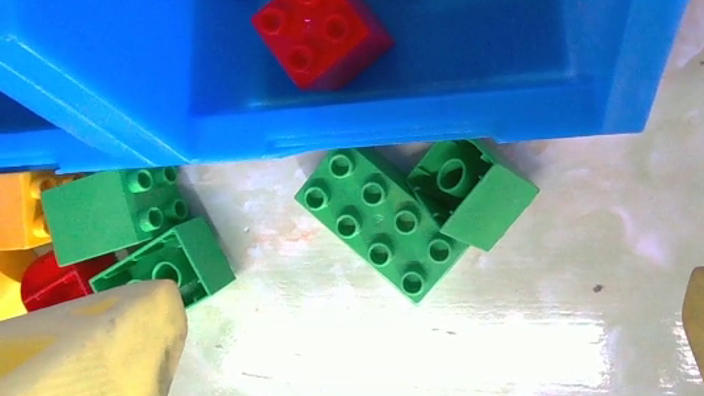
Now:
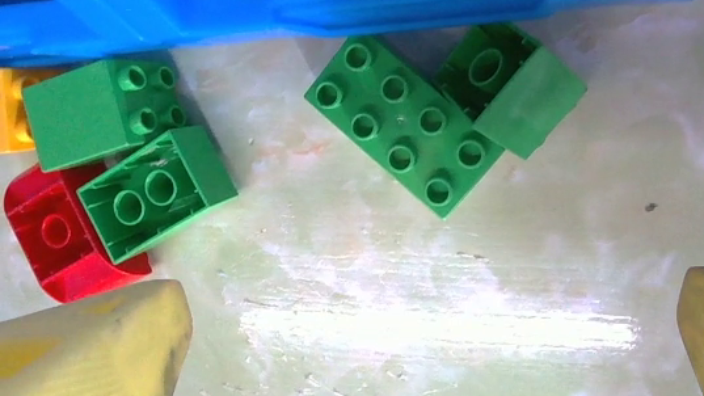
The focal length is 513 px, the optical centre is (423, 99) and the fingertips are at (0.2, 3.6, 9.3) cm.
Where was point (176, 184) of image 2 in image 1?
[180, 273]
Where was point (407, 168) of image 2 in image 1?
[385, 262]
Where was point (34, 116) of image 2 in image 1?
[52, 217]
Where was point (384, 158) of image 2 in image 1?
[366, 253]
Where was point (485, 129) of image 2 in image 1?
[451, 231]
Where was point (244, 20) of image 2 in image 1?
[243, 150]
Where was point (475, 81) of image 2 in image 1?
[442, 188]
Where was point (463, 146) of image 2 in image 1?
[433, 244]
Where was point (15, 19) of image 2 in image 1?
[33, 142]
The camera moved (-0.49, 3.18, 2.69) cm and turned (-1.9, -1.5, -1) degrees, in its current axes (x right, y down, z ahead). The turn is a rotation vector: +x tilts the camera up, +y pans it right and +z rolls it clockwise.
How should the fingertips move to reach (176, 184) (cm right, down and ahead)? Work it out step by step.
Same point in image 1: (180, 273)
Lens distortion: small
Without the rotation = (180, 273) rotated by (1.9, 1.5, 1) degrees = (196, 248)
Disparity in y = 248 − 184 = 64 px
Pixels from centre = 248 − 99 = 149 px
Depth = (focal length × move down − pixels from centre × move ahead) ÷ disparity = (513 × 3.18 − 149 × 2.69) ÷ 64 = (1631.34 − 400.81) ÷ 64 = 1230.53 ÷ 64 = 19.2 cm
Right of the camera = (x − centre x) × depth ÷ focal length = (176 − 423) × 19.2 ÷ 513 = -9.2 cm
Down from the camera = (y − centre y) × depth ÷ focal length = (184 − 99) × 19.2 ÷ 513 = 3.2 cm
Offset = (right, down, depth) − fingertips = (-9.2, 3.2, 19.2) − (0.2, 3.6, 9.3) = (-9.4, -0.4, 9.9) cm
Between the fingers? no
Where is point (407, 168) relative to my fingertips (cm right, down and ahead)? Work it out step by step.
Same point in image 1: (385, 262)
Lens distortion: small
Without the rotation = (385, 262) rotated by (1.9, 1.5, 1) degrees = (396, 243)
Disparity in y = 243 − 168 = 75 px
Pixels from centre = 243 − 99 = 144 px
Depth = (focal length × move down − pixels from centre × move ahead) ÷ disparity = (513 × 3.18 − 144 × 2.69) ÷ 75 = (1631.34 − 387.36) ÷ 75 = 1243.98 ÷ 75 = 16.6 cm
Right of the camera = (x − centre x) × depth ÷ focal length = (407 − 423) × 16.6 ÷ 513 = -0.5 cm
Down from the camera = (y − centre y) × depth ÷ focal length = (168 − 99) × 16.6 ÷ 513 = 2.2 cm
Offset = (right, down, depth) − fingertips = (-0.5, 2.2, 16.6) − (0.2, 3.6, 9.3) = (-0.7, -1.4, 7.3) cm
Between the fingers? no
